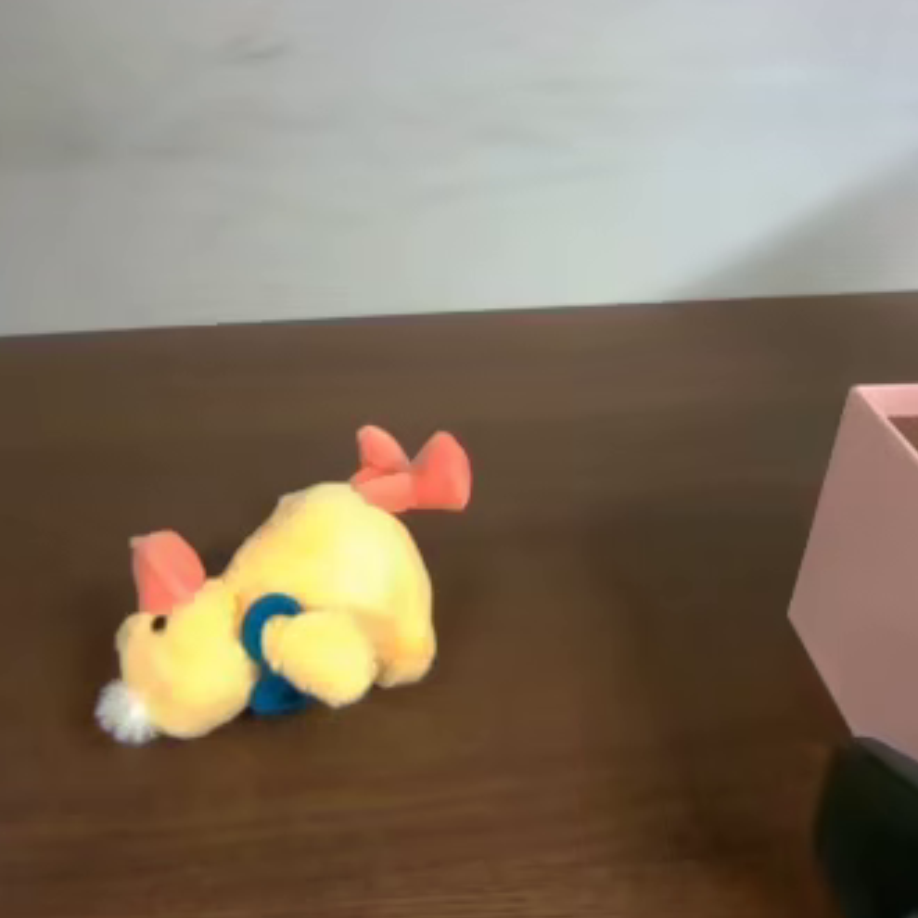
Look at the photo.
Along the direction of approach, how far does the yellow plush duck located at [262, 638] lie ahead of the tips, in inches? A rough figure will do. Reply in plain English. 7 inches in the pointing direction.
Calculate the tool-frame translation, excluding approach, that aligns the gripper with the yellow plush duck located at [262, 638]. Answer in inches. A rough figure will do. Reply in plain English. The gripper should go 2 inches to the left and 4 inches down.
